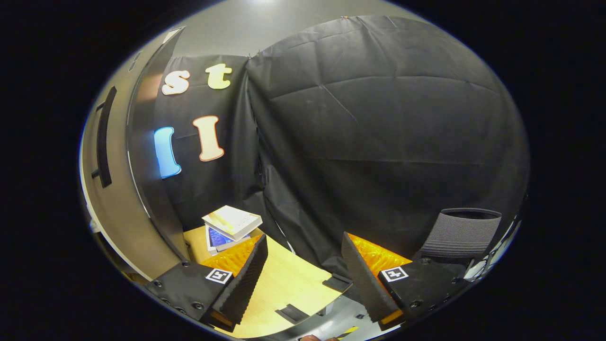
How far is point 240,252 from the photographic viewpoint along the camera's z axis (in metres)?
0.101

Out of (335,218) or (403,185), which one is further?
(335,218)

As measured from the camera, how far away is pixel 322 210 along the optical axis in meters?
0.747

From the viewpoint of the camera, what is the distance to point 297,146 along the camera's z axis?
712 mm

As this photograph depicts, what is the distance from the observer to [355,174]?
21.94 inches

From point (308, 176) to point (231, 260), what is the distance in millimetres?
656

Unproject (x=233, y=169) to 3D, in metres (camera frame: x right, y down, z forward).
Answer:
(-0.463, -0.034, 0.918)

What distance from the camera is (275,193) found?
3.151 ft

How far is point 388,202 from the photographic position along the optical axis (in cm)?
51.2

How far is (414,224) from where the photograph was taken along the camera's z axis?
1.534 ft

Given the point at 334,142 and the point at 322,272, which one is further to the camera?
the point at 334,142

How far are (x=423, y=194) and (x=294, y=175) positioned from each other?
24.37 inches

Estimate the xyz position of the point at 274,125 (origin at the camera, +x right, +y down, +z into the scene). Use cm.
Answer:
(-15.6, -29.9, 77.7)

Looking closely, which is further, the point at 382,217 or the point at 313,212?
the point at 313,212

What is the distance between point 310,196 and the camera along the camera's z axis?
0.769 meters

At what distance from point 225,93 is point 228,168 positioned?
1.965ft

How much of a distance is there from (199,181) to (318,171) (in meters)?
0.670

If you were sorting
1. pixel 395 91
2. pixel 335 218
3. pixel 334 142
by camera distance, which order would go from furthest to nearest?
pixel 335 218, pixel 334 142, pixel 395 91

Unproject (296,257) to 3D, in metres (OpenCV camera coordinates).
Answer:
(-0.026, 0.359, 0.490)

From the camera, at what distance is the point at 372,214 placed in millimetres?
564

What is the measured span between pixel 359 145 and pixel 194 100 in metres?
0.942

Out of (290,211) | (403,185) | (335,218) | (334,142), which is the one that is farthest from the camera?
(290,211)

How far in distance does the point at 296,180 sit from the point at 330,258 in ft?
2.117
